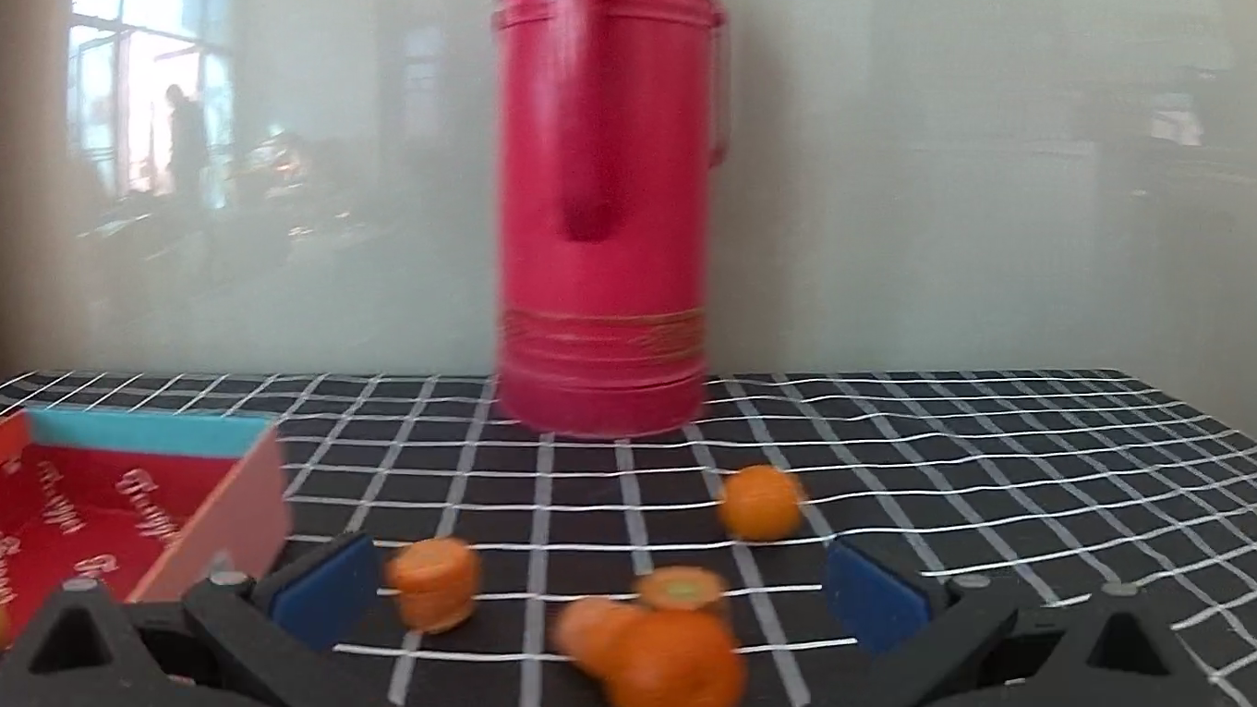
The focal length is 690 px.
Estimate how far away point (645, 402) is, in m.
0.429
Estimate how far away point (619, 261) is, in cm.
40.3
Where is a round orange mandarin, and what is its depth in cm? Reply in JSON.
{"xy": [680, 670], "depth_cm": 18.6}
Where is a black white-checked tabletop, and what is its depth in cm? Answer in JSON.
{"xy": [1035, 490], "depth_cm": 35.3}
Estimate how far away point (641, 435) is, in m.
0.431
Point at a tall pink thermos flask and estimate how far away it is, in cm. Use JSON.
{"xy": [610, 166], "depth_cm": 37.7}
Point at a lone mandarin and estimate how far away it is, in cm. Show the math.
Position in the image: (763, 501)
Endpoints: (719, 503), (800, 503)
Span in pixels = 800 - 719 = 81 px
True span ~ 3.8 cm
Distance = focal length * true span / span in pixels = 690 * 3.8 / 81 = 32.4 cm
